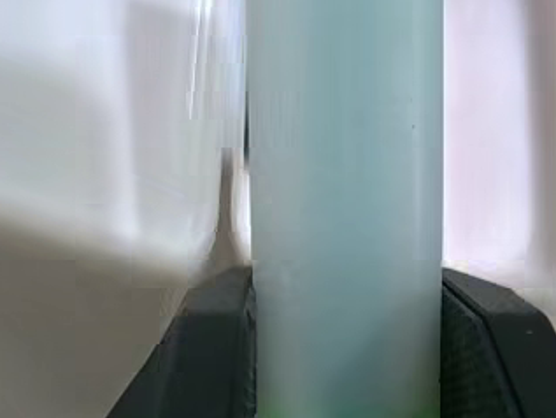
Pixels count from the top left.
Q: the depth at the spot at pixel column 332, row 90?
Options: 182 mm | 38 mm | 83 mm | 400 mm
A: 83 mm
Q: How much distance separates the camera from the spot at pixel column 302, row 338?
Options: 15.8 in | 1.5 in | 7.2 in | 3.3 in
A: 3.3 in
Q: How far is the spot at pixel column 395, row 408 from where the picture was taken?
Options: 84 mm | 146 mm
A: 84 mm
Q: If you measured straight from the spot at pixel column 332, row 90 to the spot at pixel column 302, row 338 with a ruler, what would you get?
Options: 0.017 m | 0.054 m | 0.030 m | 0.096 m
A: 0.030 m
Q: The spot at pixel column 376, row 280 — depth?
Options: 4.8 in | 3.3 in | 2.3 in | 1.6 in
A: 3.3 in
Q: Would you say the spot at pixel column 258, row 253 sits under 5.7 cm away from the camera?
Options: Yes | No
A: No
